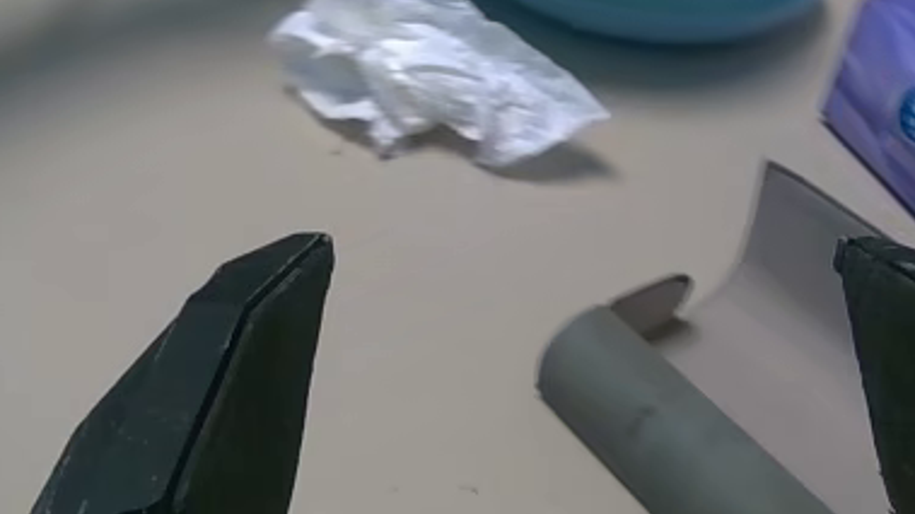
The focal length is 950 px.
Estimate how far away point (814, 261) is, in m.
0.27
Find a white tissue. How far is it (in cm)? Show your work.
Position in the image: (385, 51)
Edges: (383, 153), (481, 15)
Apparent size = √((481 - 383)² + (153 - 15)²) = 169 px
Real size ≈ 6.2 cm
Depth = focal length · real size / apparent size = 950 · 6.2 / 169 = 34.9 cm
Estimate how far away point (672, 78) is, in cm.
40.9
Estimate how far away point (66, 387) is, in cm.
24.3
